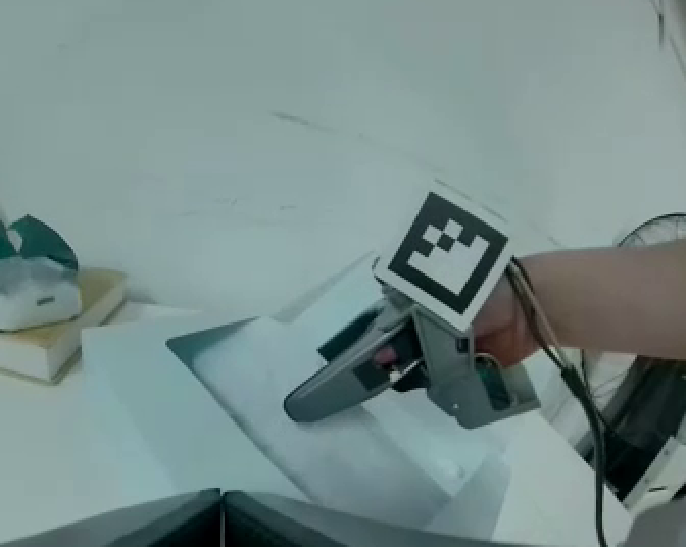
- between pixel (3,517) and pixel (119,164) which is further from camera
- Pixel (119,164).
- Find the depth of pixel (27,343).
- 16.8 centimeters.
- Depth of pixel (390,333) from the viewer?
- 21.2 centimeters.
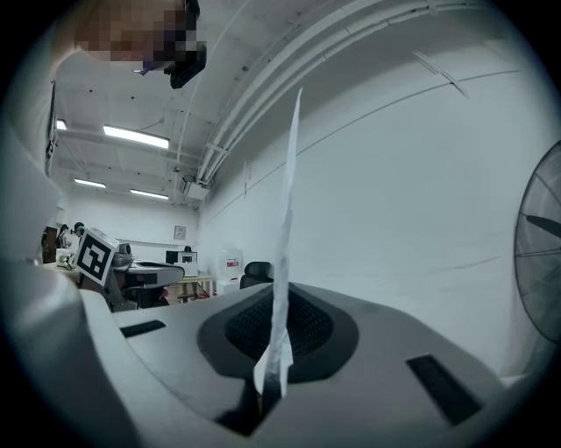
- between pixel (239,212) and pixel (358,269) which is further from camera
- Pixel (239,212).
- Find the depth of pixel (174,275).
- 19.3 centimeters.
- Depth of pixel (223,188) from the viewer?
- 301.9 centimeters.
